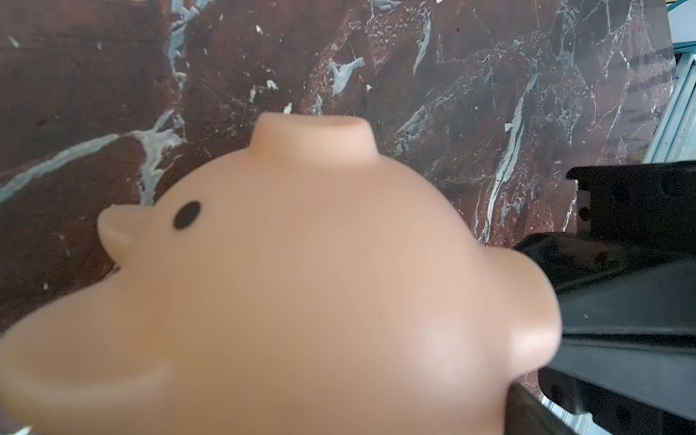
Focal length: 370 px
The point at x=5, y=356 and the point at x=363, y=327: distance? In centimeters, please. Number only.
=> 6.1
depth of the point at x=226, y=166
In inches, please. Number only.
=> 3.2
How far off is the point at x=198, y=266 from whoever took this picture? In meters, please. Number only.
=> 0.067
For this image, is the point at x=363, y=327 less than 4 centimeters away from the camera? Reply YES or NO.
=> NO
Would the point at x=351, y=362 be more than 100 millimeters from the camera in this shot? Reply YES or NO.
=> NO
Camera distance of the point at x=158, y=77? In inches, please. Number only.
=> 4.9
